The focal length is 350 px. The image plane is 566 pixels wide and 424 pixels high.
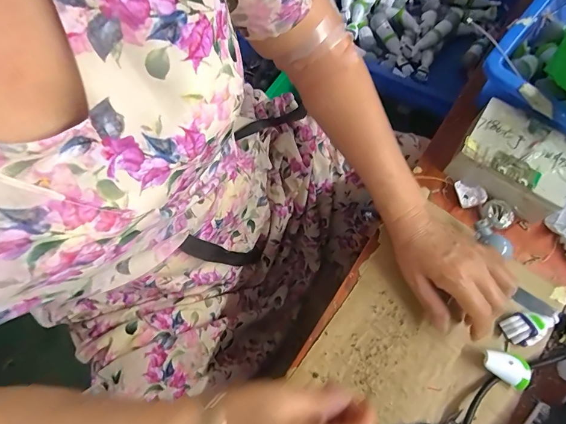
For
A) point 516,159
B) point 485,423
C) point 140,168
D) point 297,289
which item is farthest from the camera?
point 297,289

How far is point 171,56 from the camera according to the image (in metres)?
0.198

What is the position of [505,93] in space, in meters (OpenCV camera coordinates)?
(0.260, -0.138, 0.392)

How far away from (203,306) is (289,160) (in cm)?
23.3

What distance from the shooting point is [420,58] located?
74.2cm

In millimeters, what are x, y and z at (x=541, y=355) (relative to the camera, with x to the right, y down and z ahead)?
(268, 149, 346)

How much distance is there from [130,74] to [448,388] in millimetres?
383

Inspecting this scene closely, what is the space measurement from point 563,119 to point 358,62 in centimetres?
23.9

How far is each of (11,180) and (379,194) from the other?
298 millimetres

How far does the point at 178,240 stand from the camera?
351 millimetres

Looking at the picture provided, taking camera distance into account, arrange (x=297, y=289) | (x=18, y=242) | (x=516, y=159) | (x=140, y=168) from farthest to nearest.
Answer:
(x=297, y=289) > (x=516, y=159) > (x=140, y=168) > (x=18, y=242)

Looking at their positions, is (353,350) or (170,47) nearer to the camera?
(170,47)

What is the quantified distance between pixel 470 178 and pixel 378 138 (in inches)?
5.39

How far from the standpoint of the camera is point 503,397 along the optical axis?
331 mm

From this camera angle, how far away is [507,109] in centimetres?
39.7

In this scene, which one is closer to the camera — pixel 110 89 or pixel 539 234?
pixel 110 89

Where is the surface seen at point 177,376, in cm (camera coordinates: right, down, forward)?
(-12.3, 19.2, 41.6)

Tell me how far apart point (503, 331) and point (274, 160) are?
0.340m

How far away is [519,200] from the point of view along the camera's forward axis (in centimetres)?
37.9

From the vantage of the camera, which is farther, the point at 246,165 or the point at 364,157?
the point at 246,165

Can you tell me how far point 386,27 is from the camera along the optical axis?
0.742 metres

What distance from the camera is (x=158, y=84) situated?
0.659 ft

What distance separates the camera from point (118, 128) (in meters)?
0.195
